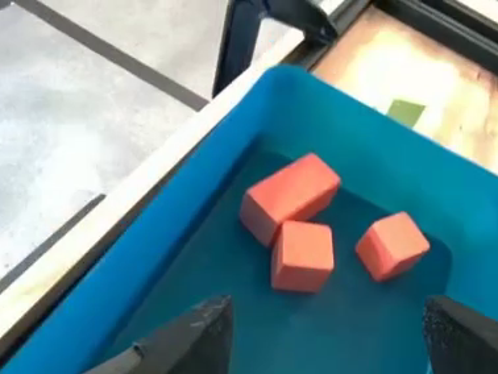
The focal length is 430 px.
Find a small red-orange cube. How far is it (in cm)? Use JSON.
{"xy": [302, 256], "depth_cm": 23.9}
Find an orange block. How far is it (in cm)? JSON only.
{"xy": [287, 198], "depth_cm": 25.8}
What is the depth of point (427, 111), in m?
0.402
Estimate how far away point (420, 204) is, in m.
0.306
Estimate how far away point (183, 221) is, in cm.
24.7
